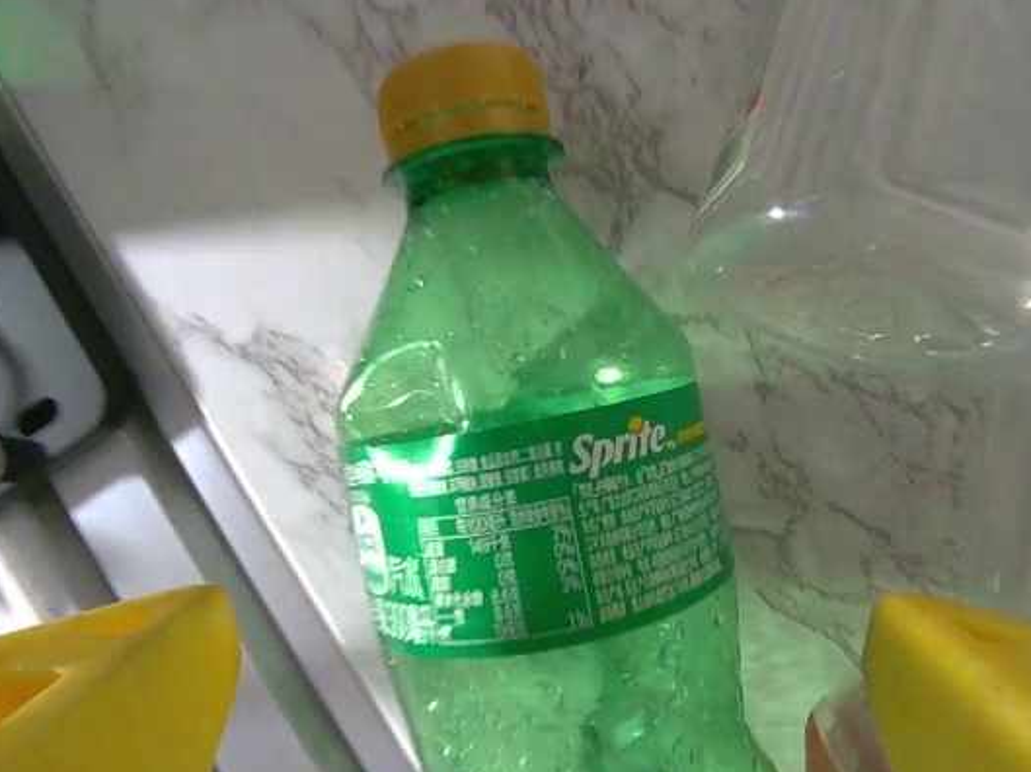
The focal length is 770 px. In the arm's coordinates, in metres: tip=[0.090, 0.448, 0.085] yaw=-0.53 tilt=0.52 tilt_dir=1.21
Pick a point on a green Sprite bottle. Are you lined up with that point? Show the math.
Green Sprite bottle: pixel (529, 523)
Going straight down, the gripper lands at: (559, 607)
Error right in the image ≈ -0.004 m
Error up in the image ≈ 0.011 m
Image right, in the arm's axes = (cos(yaw), sin(yaw)) = (cos(-0.53), sin(-0.53)) = (0.863, -0.506)
Image up, in the arm's axes = (-sin(yaw), cos(yaw)) = (0.506, 0.863)
Move = error right · image right + error up · image up = -0.004 · (0.863, -0.506) + 0.011 · (0.506, 0.863) = (0.002, 0.012) m
New position = tip + move = (0.090, 0.448) + (0.002, 0.012) = (0.092, 0.460) m
Length of the move = √(0.002² + 0.012²) = 0.012 m
Lined up (within 0.02 m)? 0.012 < 0.02, so yes
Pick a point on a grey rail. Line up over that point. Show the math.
Grey rail: pixel (217, 517)
Going straight down, the gripper lands at: (559, 607)
Error right in the image ≈ -0.084 m
Error up in the image ≈ 0.002 m
Image right, in the arm's axes = (cos(yaw), sin(yaw)) = (cos(-0.53), sin(-0.53)) = (0.863, -0.506)
Image up, in the arm's axes = (-sin(yaw), cos(yaw)) = (0.506, 0.863)
Move = error right · image right + error up · image up = -0.084 · (0.863, -0.506) + 0.002 · (0.506, 0.863) = (-0.071, 0.044) m
New position = tip + move = (0.090, 0.448) + (-0.071, 0.044) = (0.019, 0.492) m
Length of the move = √((-0.071)² + 0.044²) = 0.084 m
Lined up to begin with (within 0.02 m)? 0.084 ≥ 0.02, so no
